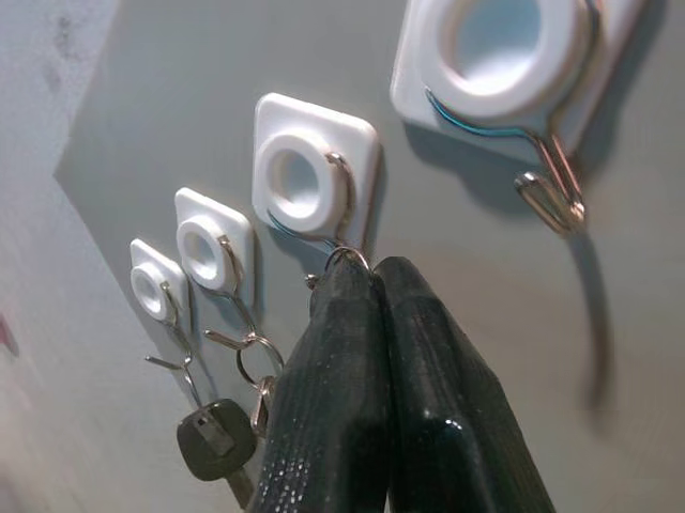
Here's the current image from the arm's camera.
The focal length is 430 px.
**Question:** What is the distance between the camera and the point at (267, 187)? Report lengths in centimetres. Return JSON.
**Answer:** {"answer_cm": 13.6}

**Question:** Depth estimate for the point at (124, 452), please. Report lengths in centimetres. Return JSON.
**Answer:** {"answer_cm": 42.2}

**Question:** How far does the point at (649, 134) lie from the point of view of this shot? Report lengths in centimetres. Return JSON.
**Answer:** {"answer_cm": 7.8}

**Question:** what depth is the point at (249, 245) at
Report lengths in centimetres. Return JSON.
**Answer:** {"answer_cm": 16.0}

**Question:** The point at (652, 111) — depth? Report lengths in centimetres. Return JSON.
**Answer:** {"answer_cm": 7.6}

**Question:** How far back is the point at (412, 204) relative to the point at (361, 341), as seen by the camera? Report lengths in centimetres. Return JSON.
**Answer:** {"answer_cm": 4.8}

